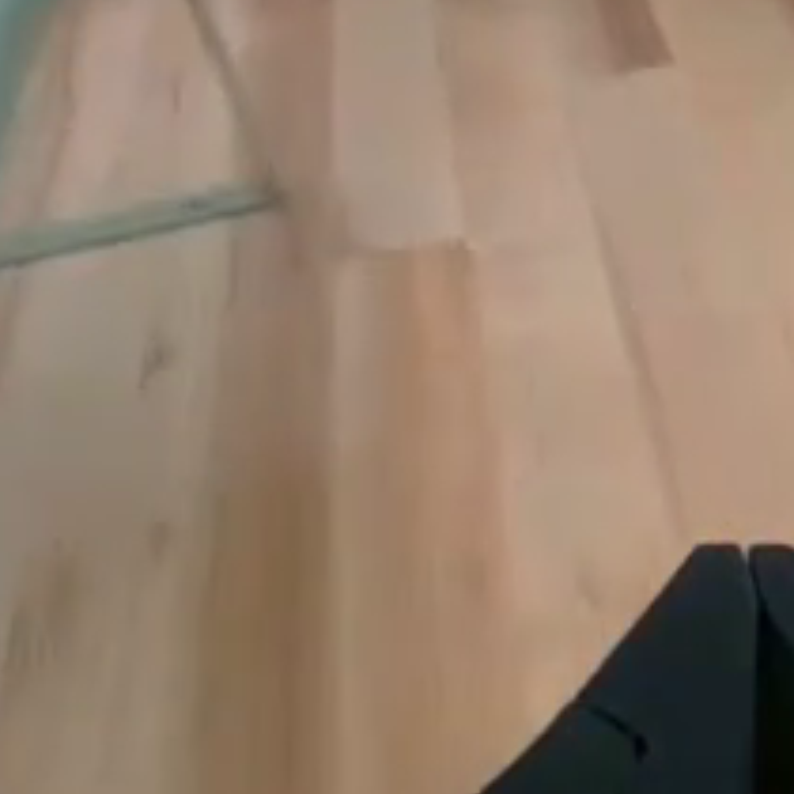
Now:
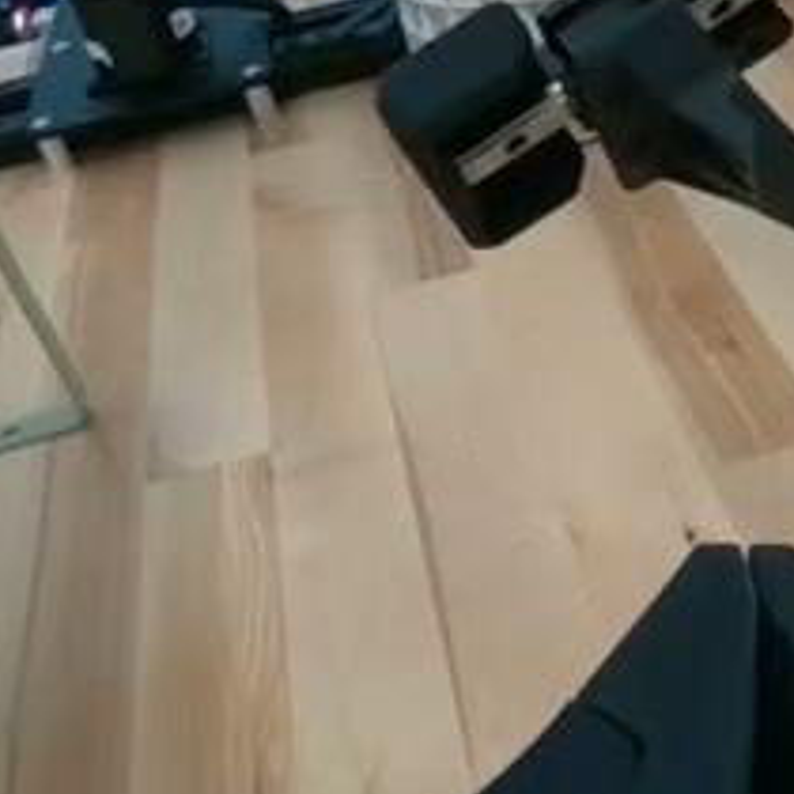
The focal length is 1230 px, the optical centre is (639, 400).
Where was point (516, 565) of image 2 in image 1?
[726, 367]
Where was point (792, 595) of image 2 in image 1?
on the gripper
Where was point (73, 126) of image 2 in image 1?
out of view
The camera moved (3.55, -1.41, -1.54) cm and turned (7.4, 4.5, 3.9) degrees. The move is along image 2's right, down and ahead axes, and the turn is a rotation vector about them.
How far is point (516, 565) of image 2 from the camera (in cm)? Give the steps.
In image 1: (726, 367)
Lens distortion: small
Corrected for the turn = (726, 367) rotated by (-7.4, -4.5, -3.9) degrees = (632, 524)
Parallax in x = 632 − 516 = 116 px
Pixels from centre = 632 − 639 = -7 px
Depth = (focal length × move right − pixels from centre × move ahead) / parallax = (1230 × 3.55 − (-7) × (-1.54)) / 116 = (4366.5 − 10.78) / 116 = 4355.72 / 116 = 37.5 cm
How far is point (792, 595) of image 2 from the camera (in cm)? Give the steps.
In image 1: it moves with the camera, so can't triangulate
Depth by eye ≈ 9.4 cm
